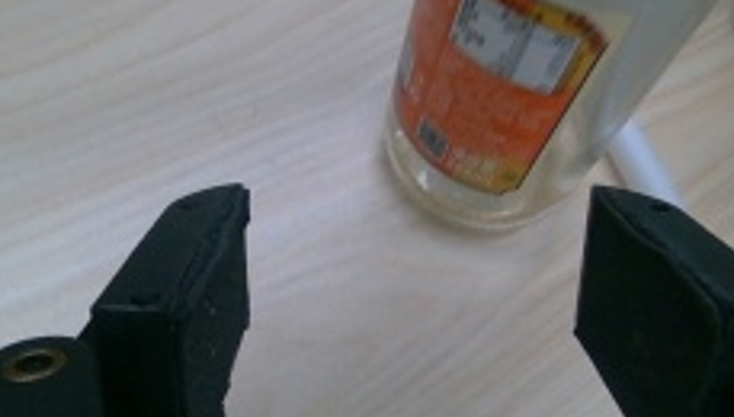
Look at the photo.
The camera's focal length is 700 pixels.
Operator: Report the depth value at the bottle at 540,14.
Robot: 5.3 in.
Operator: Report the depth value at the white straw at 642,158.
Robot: 9.1 in.
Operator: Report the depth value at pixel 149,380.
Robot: 2.9 in.
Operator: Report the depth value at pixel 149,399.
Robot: 2.9 in.
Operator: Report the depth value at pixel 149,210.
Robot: 8.1 in.
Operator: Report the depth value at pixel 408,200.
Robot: 8.5 in.
